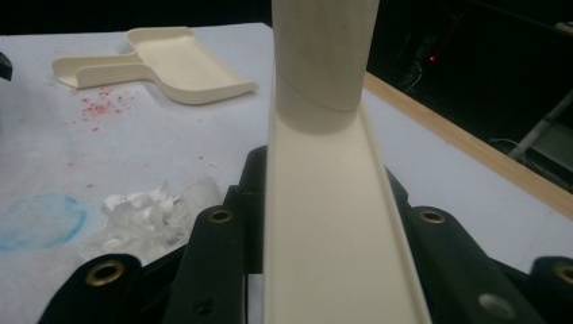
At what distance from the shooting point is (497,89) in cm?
143.0

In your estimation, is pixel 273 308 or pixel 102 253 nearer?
pixel 273 308

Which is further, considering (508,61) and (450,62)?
(450,62)

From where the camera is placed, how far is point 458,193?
289mm

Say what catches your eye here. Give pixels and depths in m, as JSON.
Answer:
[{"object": "cream brush", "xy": [331, 223], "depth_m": 0.072}]

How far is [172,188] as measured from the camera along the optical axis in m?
0.227

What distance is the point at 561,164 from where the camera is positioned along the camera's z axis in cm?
126.2

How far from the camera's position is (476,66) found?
1521 mm

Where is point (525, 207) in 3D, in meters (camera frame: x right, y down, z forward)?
(0.241, 0.046, 0.293)

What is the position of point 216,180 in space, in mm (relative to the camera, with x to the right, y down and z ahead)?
(-57, 15, 241)

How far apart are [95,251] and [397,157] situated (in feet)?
0.919

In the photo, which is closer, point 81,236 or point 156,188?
point 81,236

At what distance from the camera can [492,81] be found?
1450 mm

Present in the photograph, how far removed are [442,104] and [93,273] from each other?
6.386ft

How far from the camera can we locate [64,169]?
0.722 ft

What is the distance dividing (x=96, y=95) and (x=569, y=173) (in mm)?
1707

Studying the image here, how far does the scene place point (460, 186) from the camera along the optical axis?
0.977 ft

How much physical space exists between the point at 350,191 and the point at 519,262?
0.246 metres
